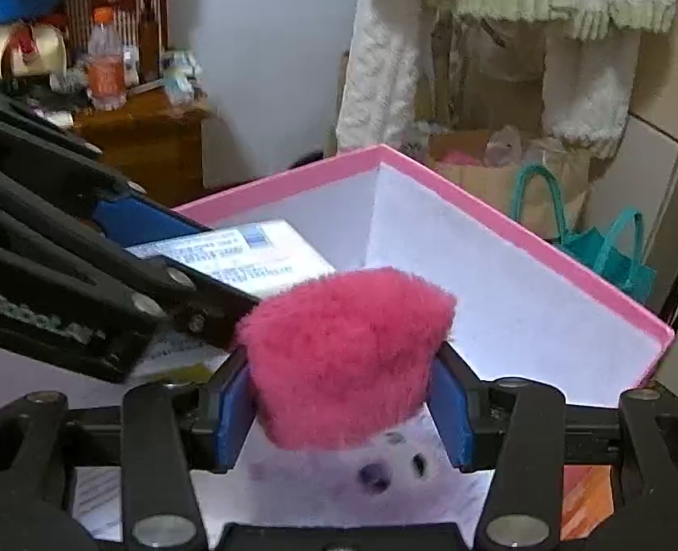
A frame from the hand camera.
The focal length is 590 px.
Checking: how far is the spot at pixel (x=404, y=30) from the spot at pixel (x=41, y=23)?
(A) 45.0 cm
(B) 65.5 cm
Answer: (B)
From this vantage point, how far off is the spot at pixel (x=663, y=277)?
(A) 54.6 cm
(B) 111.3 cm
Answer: (B)
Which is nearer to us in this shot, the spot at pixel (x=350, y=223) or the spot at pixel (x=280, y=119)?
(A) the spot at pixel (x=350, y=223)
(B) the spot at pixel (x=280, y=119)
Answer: (A)
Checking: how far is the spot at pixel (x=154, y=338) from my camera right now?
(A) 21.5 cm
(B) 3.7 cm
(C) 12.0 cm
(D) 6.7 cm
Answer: (C)
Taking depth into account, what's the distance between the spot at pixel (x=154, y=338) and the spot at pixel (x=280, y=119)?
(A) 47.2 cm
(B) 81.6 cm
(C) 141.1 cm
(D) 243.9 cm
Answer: (C)
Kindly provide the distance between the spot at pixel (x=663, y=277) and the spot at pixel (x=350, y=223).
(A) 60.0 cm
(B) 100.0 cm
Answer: (B)
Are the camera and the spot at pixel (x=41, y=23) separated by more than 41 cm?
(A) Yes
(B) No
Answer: (A)
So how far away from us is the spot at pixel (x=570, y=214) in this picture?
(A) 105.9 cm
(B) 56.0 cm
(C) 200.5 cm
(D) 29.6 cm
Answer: (A)
